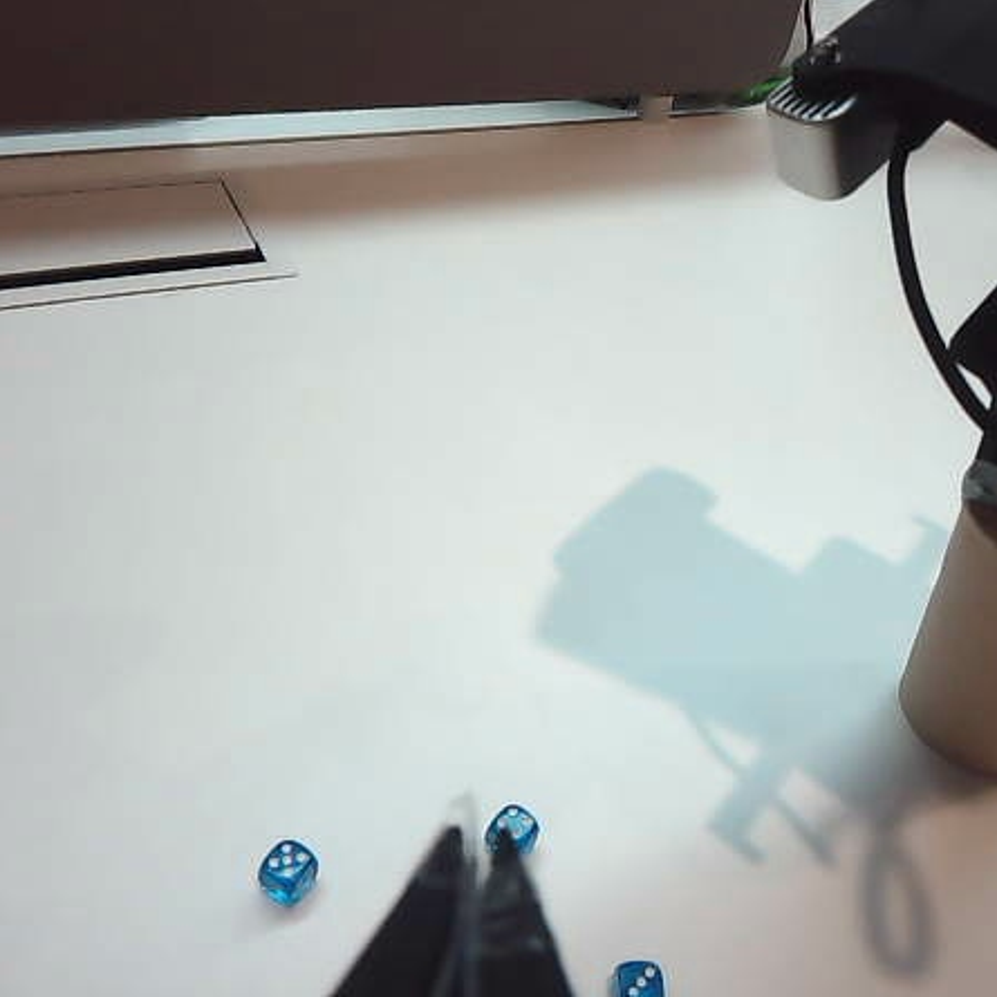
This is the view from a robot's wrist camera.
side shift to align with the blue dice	left 6.7 cm
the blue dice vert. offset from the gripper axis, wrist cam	down 14.4 cm
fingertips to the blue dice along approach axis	11.7 cm
